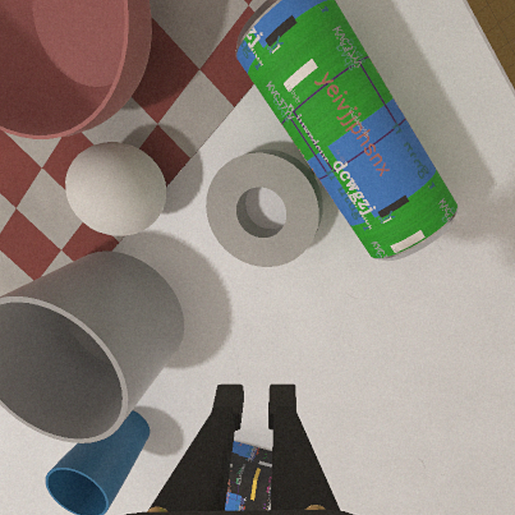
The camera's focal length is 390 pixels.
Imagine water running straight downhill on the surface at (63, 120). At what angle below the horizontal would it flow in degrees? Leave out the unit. 66
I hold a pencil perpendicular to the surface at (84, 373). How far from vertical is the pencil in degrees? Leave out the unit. 88
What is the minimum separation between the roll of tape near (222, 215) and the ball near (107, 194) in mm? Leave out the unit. 26
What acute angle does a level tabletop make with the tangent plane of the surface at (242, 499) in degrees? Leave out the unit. 0
